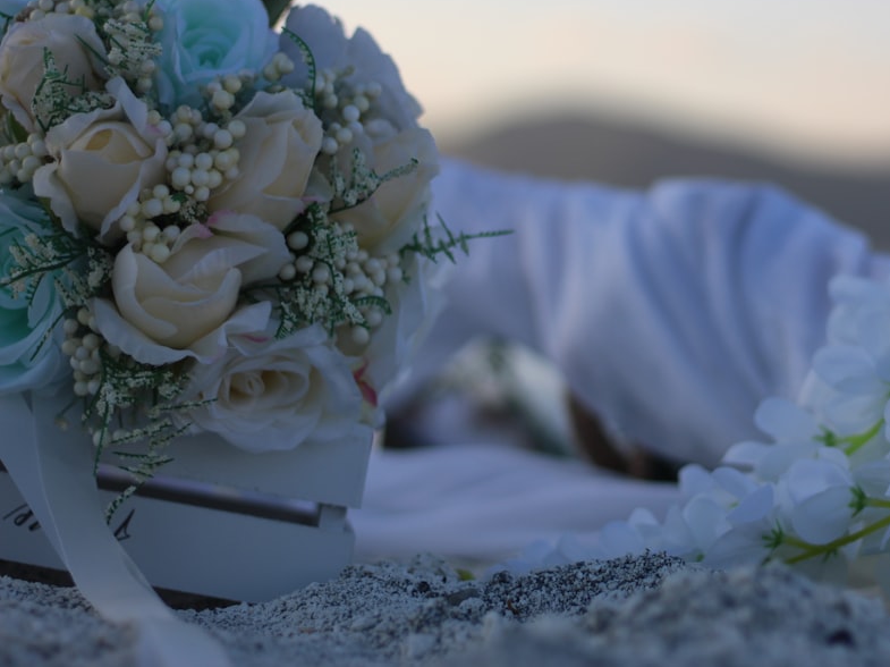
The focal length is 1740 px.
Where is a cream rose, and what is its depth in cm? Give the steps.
Location: (276, 391)
Edge pixels: (178, 412), (355, 385)
Size in the image = sqrt((355 - 178)^2 + (412 - 385)^2) = 179 px
Physical size ≈ 7.1 cm
Depth = focal length * physical size / size in the image = 1740 * 7.1 / 179 = 69.0 cm
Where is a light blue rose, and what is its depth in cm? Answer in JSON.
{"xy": [208, 33], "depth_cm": 69.2}
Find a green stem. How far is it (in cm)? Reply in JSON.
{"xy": [836, 542], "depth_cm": 69.9}
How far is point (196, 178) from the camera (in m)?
0.649
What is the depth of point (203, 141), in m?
0.665
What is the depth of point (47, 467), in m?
0.679
